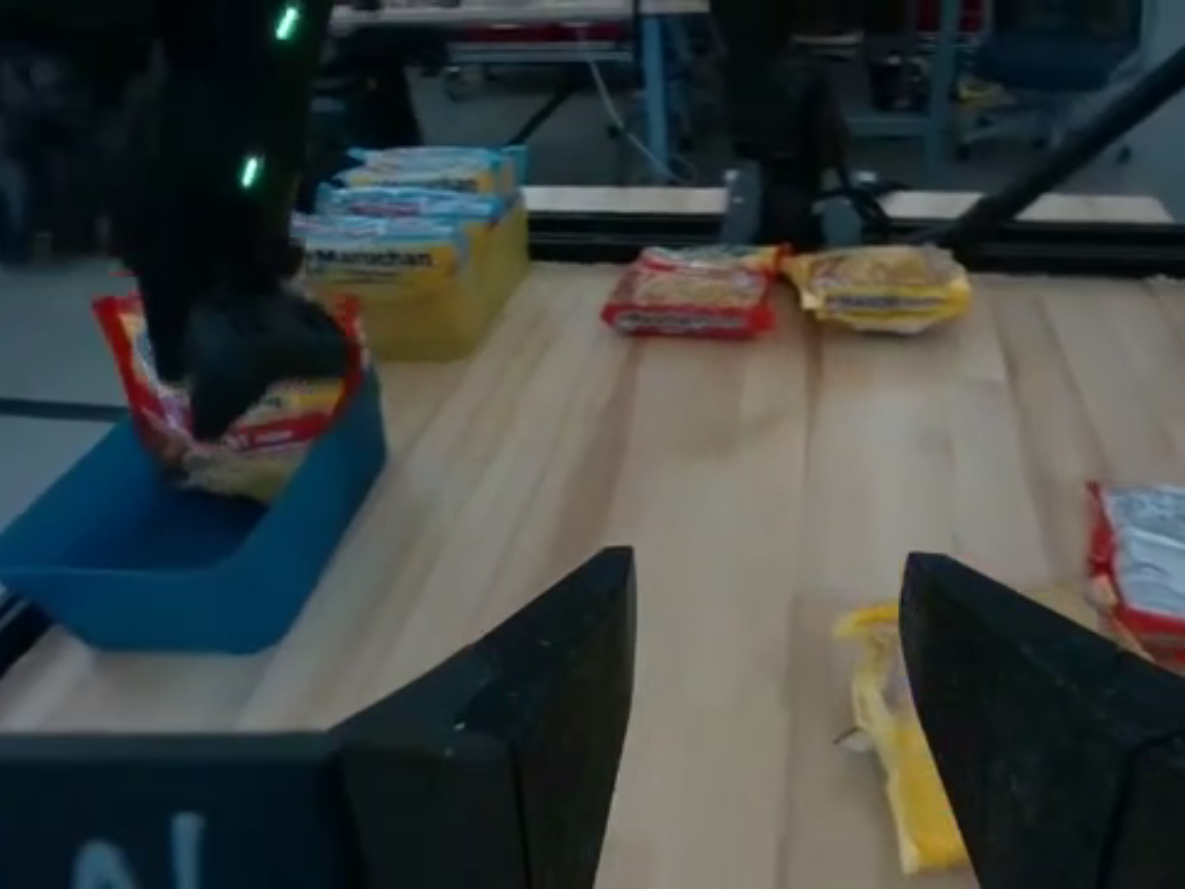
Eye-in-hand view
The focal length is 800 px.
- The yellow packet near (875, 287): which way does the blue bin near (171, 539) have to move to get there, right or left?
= right
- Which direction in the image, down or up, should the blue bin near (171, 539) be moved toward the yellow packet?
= up
